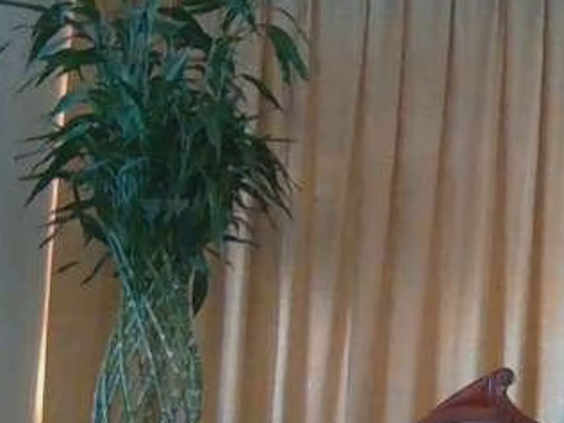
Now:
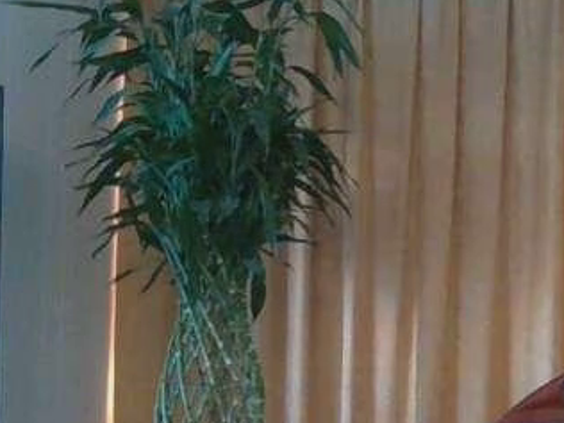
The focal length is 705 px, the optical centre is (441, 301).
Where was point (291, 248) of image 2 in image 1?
[232, 248]
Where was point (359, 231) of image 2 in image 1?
[299, 233]
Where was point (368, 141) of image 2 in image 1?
[311, 148]
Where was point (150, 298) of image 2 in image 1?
[91, 290]
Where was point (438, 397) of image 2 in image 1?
[368, 394]
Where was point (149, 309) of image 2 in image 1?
[87, 301]
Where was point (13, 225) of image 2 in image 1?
out of view
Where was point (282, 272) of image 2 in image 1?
[223, 270]
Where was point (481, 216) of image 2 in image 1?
[415, 225]
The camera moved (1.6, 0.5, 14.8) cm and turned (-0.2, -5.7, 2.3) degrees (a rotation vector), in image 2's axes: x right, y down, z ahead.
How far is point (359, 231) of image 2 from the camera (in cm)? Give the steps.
Same point in image 1: (299, 233)
Lens distortion: small
Without the rotation = (299, 233) rotated by (0.2, 5.7, -2.3) degrees = (368, 236)
Disparity in x = 368 - 359 = 9 px, too small to triangulate
Depth: about 258.6 cm
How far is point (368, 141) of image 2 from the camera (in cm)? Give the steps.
Same point in image 1: (311, 148)
Lens distortion: small
Without the rotation = (311, 148) rotated by (0.2, 5.7, -2.3) degrees = (376, 151)
Disparity in y = 151 - 141 = 10 px
Pixels from centre = 151 - 301 = -150 px
Depth = (focal length * move down - pixels from centre * move ahead) / disparity = (705 * 0.5 - (-150) * 14.8) / 10 = (352.5 - (-2220)) / 10 = 2572.5 / 10 = 257.2 cm
